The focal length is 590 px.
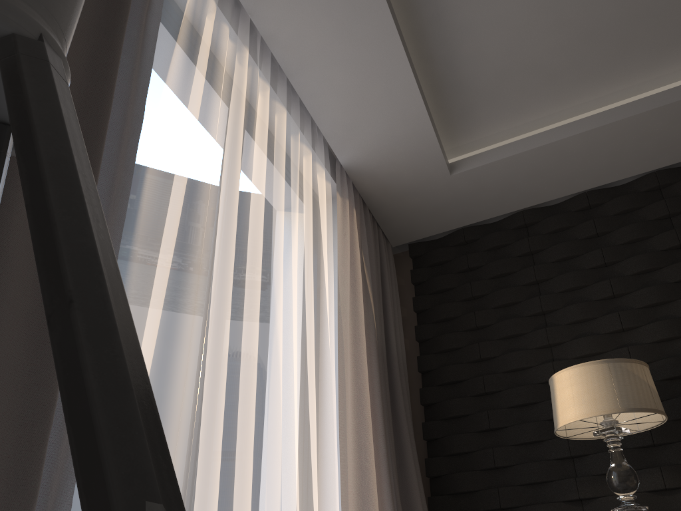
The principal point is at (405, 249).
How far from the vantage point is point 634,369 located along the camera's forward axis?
241 centimetres

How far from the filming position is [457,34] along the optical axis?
2725mm

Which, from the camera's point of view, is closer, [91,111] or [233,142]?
[91,111]

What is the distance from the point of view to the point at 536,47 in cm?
282

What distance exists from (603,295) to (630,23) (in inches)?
55.3

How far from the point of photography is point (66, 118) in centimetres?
30

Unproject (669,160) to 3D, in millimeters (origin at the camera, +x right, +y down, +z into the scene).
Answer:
(1519, -511, 3358)

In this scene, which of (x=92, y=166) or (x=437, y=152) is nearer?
(x=92, y=166)

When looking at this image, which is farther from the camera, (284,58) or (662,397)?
(662,397)

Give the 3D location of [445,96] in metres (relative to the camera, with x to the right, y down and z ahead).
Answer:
(0.22, -0.80, 3.07)

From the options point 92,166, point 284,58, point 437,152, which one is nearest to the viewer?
point 92,166

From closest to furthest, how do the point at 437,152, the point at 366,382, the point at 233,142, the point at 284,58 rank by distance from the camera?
the point at 233,142
the point at 284,58
the point at 366,382
the point at 437,152

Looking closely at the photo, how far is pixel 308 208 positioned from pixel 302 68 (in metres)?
0.63

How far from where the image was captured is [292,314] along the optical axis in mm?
2258

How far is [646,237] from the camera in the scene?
10.8 ft

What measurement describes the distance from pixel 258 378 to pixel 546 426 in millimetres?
1734

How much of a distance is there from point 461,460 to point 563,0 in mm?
2376

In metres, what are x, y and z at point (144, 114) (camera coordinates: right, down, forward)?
(-0.71, -0.37, 1.60)

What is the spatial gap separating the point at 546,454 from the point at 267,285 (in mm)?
1781

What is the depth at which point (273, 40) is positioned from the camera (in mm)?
2471

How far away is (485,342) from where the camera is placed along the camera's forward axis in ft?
11.2

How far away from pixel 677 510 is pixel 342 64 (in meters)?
2.53

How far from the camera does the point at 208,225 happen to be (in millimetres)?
1825
